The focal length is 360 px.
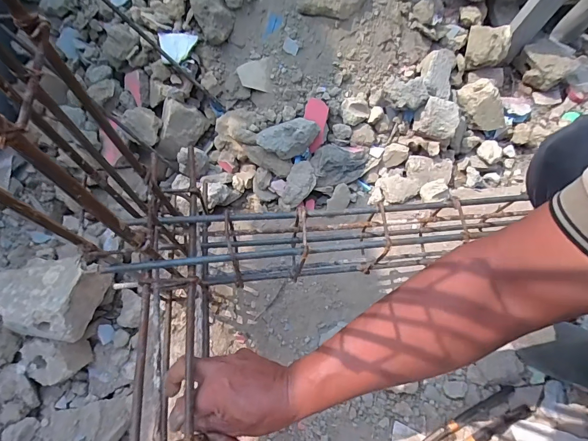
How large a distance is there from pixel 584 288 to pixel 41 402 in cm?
76.4

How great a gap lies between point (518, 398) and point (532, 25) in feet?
2.804

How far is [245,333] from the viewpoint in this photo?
2.174 ft

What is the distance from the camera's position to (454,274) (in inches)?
12.49

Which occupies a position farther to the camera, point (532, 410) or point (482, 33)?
point (482, 33)

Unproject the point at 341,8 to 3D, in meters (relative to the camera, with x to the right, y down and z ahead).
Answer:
(0.097, -0.436, 0.735)

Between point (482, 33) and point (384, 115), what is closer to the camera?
point (384, 115)

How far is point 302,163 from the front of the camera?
2.495ft

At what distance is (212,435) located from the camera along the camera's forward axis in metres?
0.387

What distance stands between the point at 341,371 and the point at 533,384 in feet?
1.470

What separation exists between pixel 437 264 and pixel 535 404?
0.439m

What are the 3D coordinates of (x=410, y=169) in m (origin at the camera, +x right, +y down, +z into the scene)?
(0.258, -0.113, 0.793)

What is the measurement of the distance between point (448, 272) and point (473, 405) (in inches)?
15.86

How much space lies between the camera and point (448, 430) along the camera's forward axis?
1.857 ft

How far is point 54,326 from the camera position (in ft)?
1.813

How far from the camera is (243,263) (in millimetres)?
717

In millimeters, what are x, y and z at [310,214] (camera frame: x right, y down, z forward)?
(21, -9, 482)

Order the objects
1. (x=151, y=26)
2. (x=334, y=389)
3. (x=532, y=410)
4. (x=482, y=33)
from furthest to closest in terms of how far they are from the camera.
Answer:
(x=482, y=33) > (x=151, y=26) > (x=532, y=410) > (x=334, y=389)

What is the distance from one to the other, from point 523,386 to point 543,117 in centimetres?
69.5

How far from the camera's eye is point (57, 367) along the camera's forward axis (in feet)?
1.884

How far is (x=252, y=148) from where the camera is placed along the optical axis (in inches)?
29.88

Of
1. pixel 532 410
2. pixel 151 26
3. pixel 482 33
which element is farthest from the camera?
pixel 482 33

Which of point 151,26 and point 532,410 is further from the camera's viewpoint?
point 151,26
